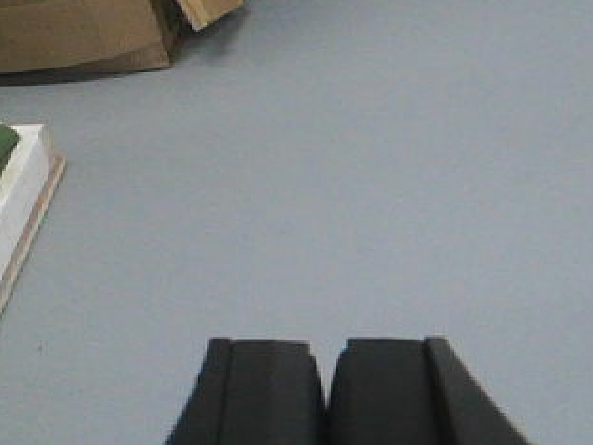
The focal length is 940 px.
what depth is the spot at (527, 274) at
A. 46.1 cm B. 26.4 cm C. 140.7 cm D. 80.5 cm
C
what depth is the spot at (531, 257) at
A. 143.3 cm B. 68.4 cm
A
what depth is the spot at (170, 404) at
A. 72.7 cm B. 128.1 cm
B
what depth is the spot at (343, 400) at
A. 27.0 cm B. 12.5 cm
B
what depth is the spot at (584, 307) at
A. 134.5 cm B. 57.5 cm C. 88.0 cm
A
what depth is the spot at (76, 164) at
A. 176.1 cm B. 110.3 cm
A
